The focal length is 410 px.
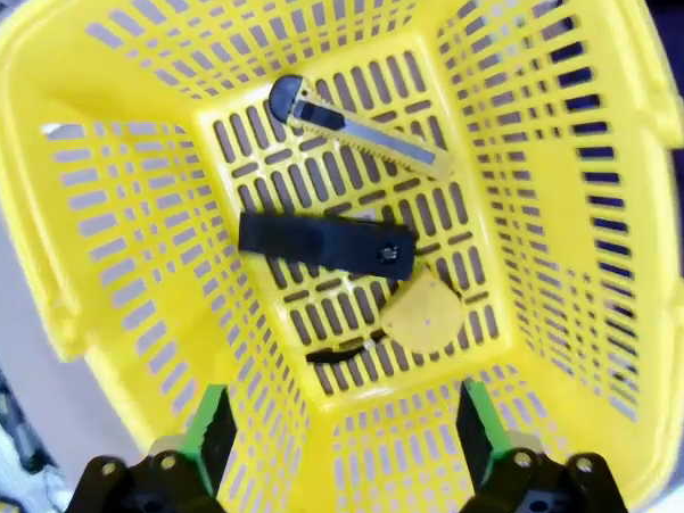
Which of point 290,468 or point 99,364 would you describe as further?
point 290,468

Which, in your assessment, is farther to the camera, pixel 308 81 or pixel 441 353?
pixel 441 353

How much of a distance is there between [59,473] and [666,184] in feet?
2.91

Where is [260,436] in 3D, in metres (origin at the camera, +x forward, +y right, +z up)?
(0.244, -0.052, -0.115)

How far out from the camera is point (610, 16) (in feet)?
0.38

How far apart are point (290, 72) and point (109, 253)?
0.19 meters

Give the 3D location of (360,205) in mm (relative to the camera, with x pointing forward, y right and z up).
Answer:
(310, 14, 39)

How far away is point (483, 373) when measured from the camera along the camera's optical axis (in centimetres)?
32.5

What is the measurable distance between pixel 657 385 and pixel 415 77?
0.26 metres

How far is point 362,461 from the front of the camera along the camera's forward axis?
0.928 feet

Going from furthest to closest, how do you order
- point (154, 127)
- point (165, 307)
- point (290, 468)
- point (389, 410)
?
1. point (389, 410)
2. point (290, 468)
3. point (154, 127)
4. point (165, 307)

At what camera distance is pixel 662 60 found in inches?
4.29

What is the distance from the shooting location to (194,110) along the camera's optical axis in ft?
0.92

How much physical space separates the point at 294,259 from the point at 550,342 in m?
0.20

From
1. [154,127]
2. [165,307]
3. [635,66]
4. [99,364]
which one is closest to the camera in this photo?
[635,66]

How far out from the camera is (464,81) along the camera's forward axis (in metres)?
0.25

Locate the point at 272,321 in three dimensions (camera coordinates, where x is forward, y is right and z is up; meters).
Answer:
(0.325, -0.056, -0.052)

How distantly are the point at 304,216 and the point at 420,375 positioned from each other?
171 millimetres

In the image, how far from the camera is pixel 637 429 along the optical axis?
181mm

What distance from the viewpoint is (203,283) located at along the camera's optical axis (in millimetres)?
242

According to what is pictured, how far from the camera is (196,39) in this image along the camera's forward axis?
18.7 cm

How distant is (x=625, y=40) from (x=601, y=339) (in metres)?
0.16

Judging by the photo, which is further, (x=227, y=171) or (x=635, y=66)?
(x=227, y=171)
